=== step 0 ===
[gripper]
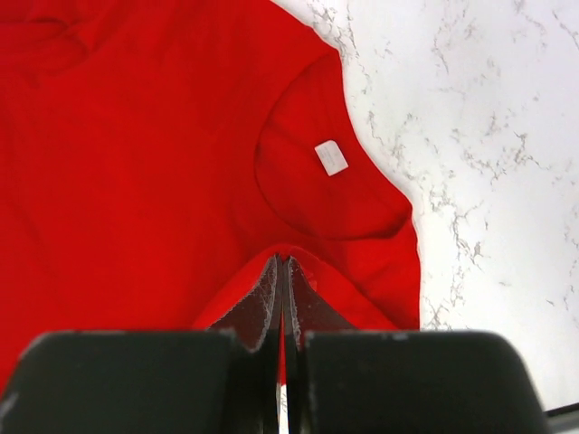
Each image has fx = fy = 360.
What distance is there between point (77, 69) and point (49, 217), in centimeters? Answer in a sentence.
The distance of point (77, 69) from point (49, 217) is about 12.6 cm.

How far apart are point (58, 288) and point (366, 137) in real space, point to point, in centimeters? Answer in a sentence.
In the real scene, point (58, 288) and point (366, 137) are separated by 30.0 cm, point to point.

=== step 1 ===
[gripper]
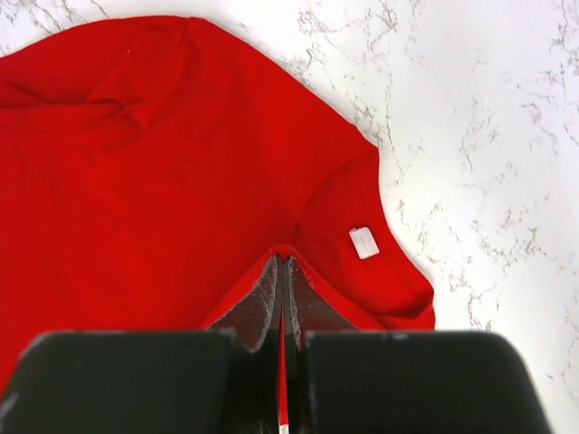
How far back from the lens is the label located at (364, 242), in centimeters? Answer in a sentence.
From the lens, the label located at (364, 242) is about 30.9 cm away.

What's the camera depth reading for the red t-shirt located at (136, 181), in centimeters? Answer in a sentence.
Judging by eye, the red t-shirt located at (136, 181) is 30.0 cm from the camera.

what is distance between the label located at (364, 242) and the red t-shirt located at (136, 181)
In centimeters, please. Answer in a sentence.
The straight-line distance between the label located at (364, 242) and the red t-shirt located at (136, 181) is 20.3 cm.

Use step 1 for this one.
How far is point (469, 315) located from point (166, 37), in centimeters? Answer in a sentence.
A string stretched from point (469, 315) to point (166, 37) would measure 36.1 cm.

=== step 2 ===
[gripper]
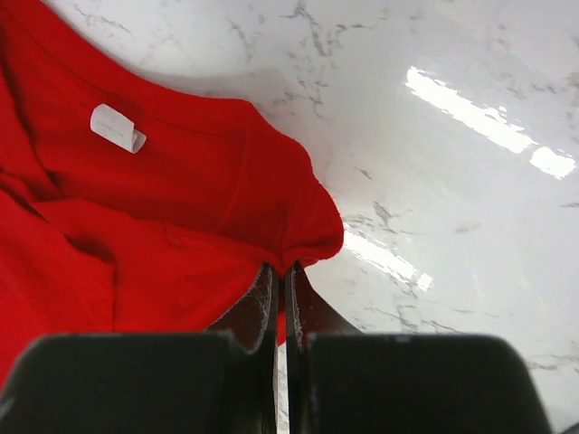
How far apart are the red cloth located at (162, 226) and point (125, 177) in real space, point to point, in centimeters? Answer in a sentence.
Point (125, 177) lies at a distance from the red cloth located at (162, 226) of about 3.2 cm.

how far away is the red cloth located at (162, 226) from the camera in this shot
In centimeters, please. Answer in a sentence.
Looking through the camera, the red cloth located at (162, 226) is about 19.0 cm away.

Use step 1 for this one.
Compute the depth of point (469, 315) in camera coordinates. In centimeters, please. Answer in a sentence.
From the lens, point (469, 315) is about 32.9 cm away.

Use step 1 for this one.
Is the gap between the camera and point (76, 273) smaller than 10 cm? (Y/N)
N

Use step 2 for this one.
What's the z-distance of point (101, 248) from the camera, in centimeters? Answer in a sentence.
The estimated depth of point (101, 248) from the camera is 20.4 cm.

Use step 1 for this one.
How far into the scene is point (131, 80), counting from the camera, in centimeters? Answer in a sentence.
Judging by eye, point (131, 80) is 28.8 cm from the camera.

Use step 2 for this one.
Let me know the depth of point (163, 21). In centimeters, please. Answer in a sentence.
From where the picture was taken, point (163, 21) is about 15.9 cm away.

